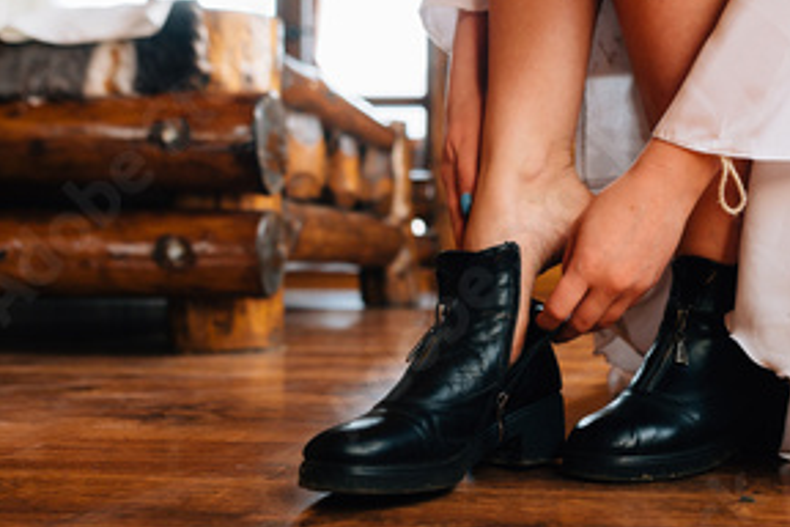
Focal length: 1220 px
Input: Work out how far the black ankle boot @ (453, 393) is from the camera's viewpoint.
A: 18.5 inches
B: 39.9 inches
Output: B: 39.9 inches
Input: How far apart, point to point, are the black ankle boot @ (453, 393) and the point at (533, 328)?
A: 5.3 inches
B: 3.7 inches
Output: A: 5.3 inches
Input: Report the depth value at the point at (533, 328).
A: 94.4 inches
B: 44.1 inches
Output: B: 44.1 inches
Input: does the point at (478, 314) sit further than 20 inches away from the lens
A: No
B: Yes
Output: B: Yes
